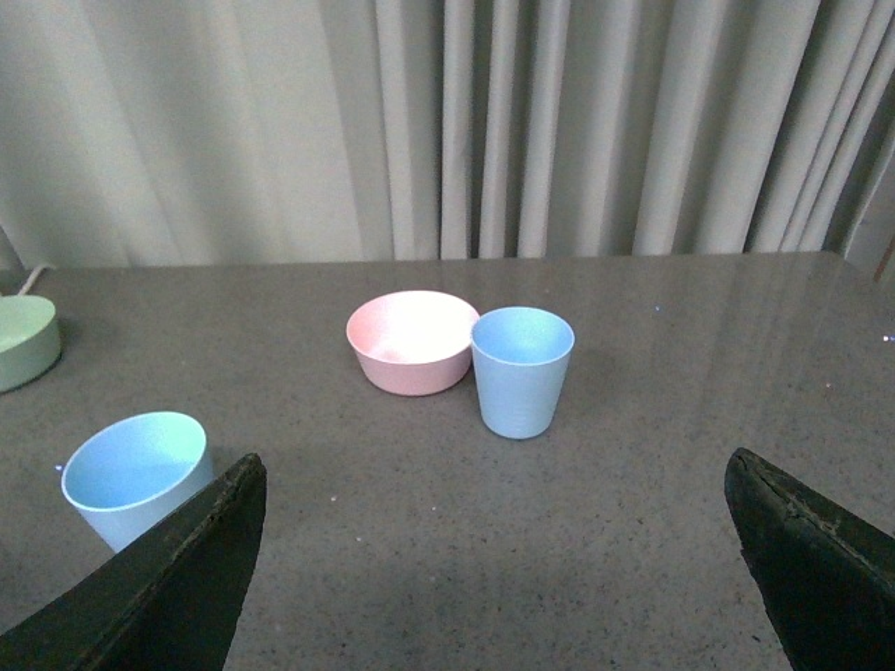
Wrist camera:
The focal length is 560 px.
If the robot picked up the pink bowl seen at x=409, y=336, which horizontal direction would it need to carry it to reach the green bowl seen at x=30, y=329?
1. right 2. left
2.
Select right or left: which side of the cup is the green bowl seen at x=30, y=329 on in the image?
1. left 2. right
1.
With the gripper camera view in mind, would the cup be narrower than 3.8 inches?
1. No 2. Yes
2.
